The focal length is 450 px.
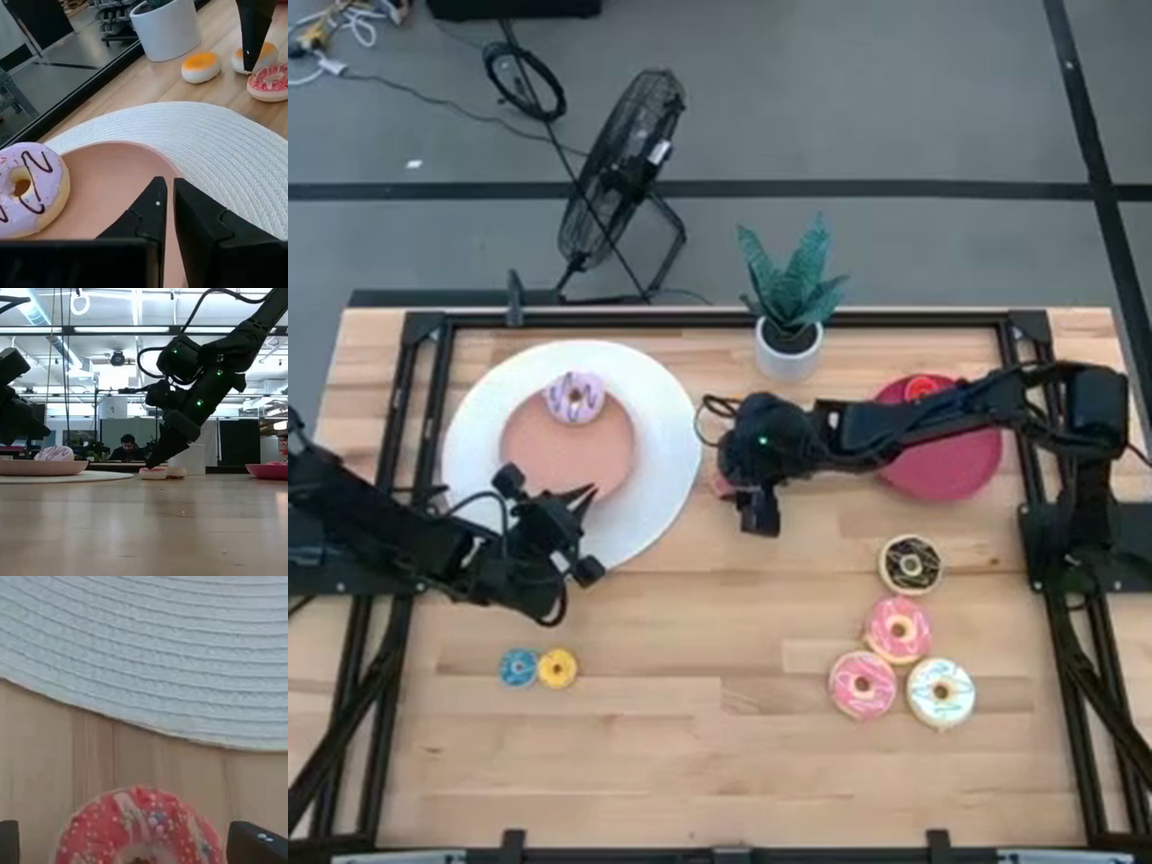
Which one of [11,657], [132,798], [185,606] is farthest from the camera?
[185,606]

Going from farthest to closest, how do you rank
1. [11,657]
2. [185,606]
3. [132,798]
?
[185,606] → [11,657] → [132,798]

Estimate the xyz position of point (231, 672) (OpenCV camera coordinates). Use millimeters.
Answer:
(28, -15, 157)

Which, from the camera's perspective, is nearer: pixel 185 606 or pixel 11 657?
pixel 11 657

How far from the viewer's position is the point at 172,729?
145 mm

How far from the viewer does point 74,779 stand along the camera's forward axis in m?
0.13

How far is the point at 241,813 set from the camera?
0.14m

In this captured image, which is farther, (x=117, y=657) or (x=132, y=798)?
(x=117, y=657)

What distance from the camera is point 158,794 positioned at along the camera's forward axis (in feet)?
0.39

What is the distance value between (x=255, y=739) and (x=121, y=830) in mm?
58

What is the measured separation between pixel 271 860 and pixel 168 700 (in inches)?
2.80

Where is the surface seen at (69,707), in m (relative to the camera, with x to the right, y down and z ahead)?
(-0.024, -0.004, 0.143)

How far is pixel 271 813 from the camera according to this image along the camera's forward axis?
14.1 cm

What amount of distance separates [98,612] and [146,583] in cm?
2.2

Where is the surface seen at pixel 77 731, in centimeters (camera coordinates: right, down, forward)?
(-2.1, 0.4, 14.0)

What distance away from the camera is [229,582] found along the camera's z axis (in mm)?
172

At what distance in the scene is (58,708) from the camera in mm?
142

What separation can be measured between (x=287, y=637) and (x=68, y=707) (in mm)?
82

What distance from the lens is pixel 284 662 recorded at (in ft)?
0.53

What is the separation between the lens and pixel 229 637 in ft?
0.54

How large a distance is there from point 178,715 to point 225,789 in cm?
2.8

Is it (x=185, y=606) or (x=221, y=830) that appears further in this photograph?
(x=185, y=606)
